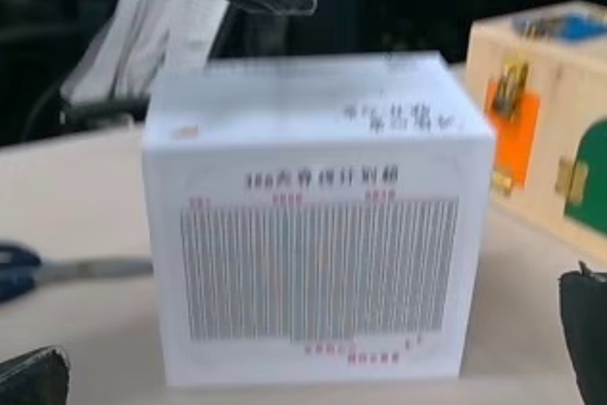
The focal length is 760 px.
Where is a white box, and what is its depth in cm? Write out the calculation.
Pixel: (315, 187)
Edges: (150, 226), (484, 214)
Size in pixels = sqrt((484 - 150)^2 + (226 - 214)^2) = 334 px
Real size: about 16.1 cm
Distance = focal length * real size / size in pixels = 760 * 16.1 / 334 = 36.6 cm
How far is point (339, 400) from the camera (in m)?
0.42
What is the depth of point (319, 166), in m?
0.35
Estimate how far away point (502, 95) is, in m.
0.52
